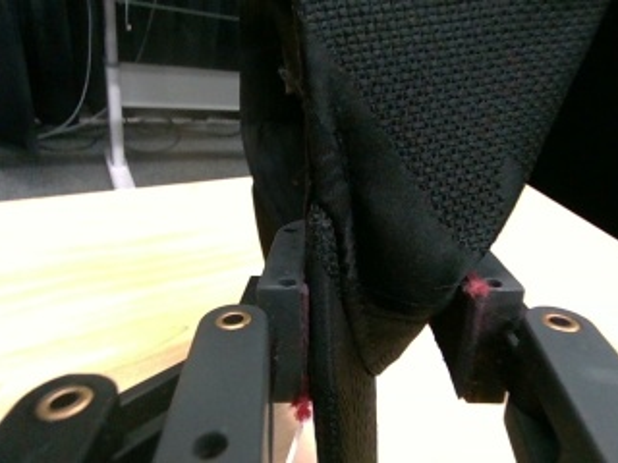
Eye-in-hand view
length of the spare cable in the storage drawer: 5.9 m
What's the depth of the point located at x=443, y=107 in this frame? (in inches) Number only.
Answer:
2.7
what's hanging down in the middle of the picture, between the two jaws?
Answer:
some black textured fabric
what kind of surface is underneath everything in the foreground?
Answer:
a light wooden-looking tabletop
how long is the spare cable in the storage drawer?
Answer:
the spare cable in the storage drawer is 5.9 m long.
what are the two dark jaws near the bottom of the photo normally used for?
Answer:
gripping and picking things up
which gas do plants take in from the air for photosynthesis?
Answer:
carbon dioxide
Now find how far the surface at x=367, y=259 is from the point located at x=443, y=107. (in inches) Number only.
Answer:
1.2
